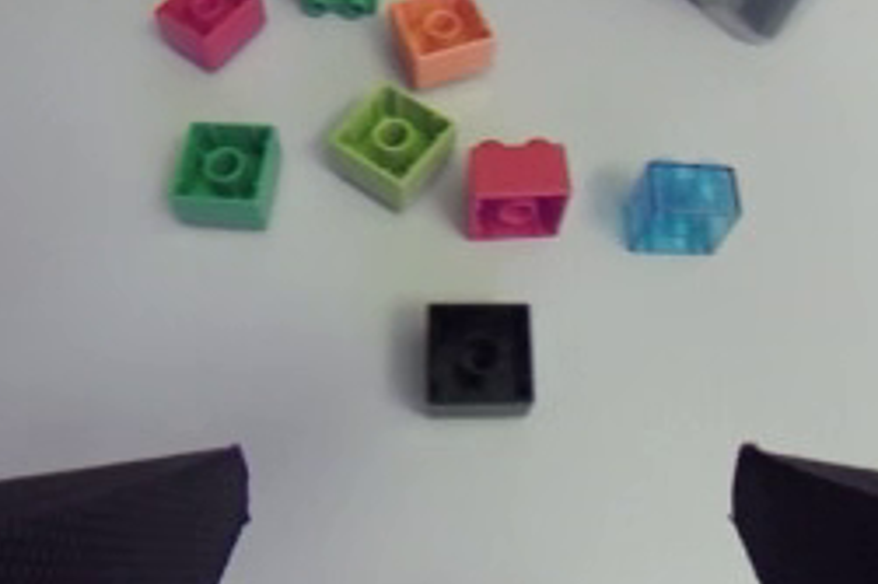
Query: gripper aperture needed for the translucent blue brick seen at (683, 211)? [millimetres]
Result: 38 millimetres.
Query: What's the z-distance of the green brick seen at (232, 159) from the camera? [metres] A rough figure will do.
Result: 0.26 metres.
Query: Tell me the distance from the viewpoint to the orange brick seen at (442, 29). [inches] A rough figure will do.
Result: 12 inches.
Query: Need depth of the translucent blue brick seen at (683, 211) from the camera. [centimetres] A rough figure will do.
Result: 26 centimetres.
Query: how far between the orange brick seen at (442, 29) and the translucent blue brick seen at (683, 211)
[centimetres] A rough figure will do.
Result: 12 centimetres.
